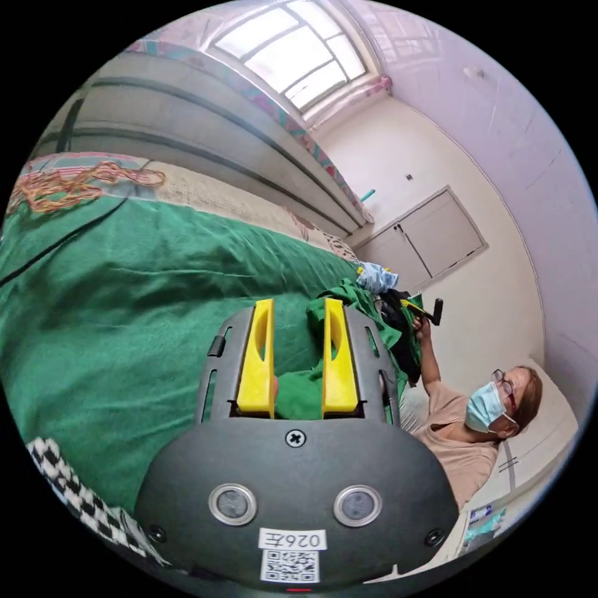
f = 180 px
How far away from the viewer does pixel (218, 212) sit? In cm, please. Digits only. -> 45.6
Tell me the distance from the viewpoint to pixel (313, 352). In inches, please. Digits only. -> 17.9
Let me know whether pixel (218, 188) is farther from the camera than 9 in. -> yes
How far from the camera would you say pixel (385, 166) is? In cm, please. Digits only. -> 246.4
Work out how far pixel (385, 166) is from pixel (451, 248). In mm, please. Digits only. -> 1932
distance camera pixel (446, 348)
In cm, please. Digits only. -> 245.0
